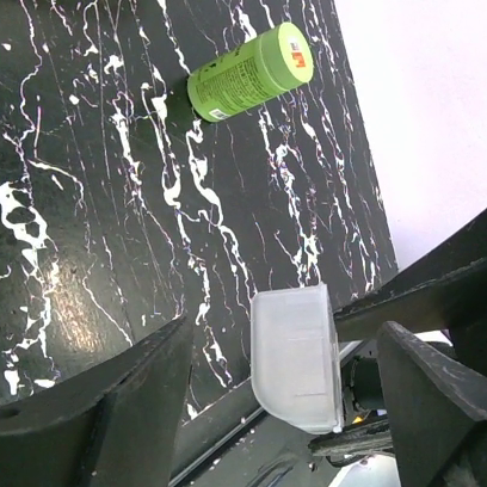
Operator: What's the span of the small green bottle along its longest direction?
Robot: 114 millimeters.
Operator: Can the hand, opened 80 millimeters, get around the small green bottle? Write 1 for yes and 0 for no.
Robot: 1
